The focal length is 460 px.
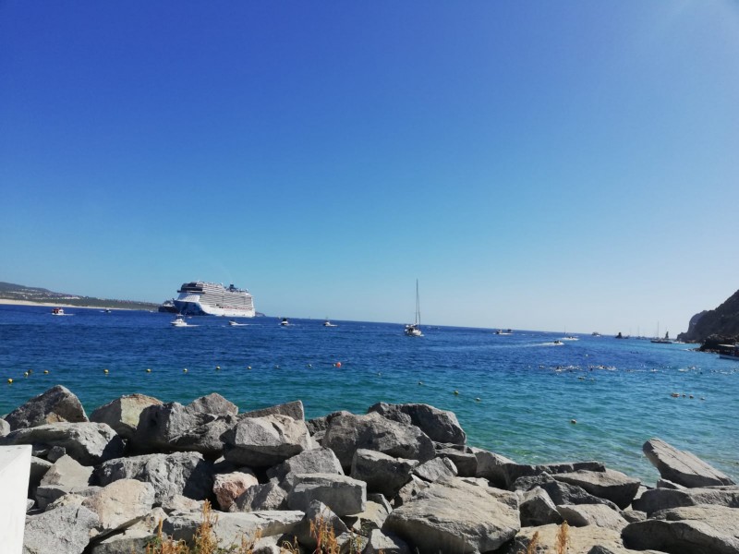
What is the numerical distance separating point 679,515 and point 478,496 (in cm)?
226

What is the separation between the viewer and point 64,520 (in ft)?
15.1

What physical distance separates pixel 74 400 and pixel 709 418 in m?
23.6

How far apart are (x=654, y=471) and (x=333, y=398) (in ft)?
38.7

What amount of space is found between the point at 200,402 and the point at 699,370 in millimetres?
52056

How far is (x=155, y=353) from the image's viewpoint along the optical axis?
115ft

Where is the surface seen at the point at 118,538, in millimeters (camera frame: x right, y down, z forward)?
(-2582, 2696, 4699)

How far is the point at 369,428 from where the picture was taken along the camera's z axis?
8758 mm

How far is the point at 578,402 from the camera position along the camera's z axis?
2205cm

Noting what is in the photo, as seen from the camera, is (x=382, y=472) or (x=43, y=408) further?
(x=43, y=408)

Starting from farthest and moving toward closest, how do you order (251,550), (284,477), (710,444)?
(710,444)
(284,477)
(251,550)

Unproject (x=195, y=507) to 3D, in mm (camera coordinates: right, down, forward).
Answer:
(-2289, 3030, 6000)

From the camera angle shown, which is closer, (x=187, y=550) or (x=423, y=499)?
(x=187, y=550)

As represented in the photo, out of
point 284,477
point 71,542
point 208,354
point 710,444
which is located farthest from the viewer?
point 208,354

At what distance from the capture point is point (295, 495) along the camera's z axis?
5793 millimetres

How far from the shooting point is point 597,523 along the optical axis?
580 cm

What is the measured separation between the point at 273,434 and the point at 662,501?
621 centimetres

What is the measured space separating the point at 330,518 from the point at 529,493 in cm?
328

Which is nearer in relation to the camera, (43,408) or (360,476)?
(360,476)

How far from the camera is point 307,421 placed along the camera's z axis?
11570 millimetres

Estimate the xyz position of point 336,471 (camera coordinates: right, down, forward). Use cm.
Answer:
(-51, 305, 716)

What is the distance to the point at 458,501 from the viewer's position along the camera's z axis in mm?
5215

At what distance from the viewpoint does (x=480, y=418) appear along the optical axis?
16984mm
